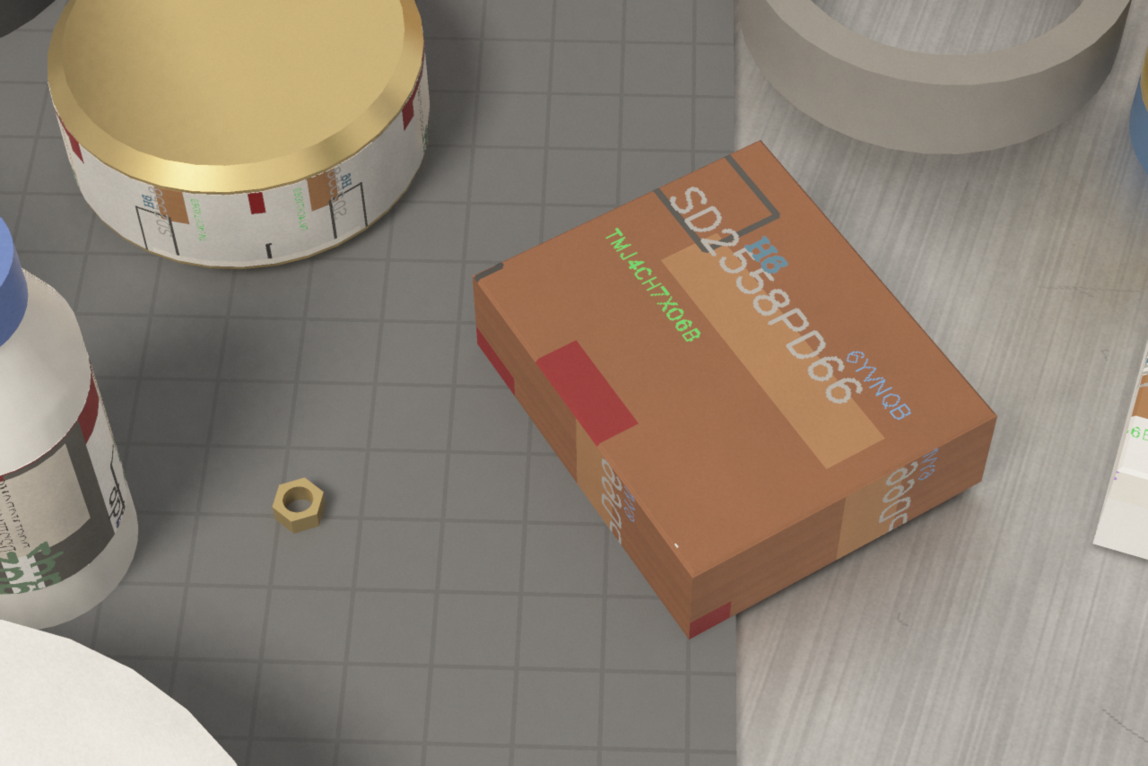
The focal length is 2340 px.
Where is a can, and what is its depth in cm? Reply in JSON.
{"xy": [240, 121], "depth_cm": 51.0}
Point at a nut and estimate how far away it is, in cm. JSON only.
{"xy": [297, 493], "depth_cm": 49.3}
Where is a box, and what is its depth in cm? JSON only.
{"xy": [730, 385], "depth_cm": 47.9}
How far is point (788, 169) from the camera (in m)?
0.55
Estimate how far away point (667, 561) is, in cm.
46.3
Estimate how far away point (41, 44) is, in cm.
57.2
